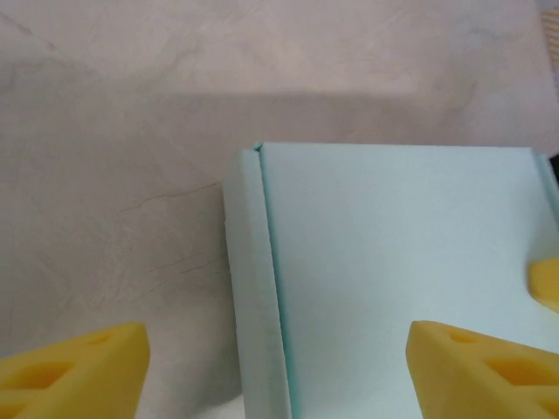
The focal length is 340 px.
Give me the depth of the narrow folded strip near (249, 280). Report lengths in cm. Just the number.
11.6
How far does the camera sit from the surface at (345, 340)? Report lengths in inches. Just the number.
4.5
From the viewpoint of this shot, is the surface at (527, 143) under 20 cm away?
No
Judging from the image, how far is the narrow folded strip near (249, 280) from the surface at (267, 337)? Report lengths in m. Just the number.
0.020
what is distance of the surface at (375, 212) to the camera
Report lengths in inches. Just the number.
5.0
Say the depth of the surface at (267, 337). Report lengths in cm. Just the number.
10.5
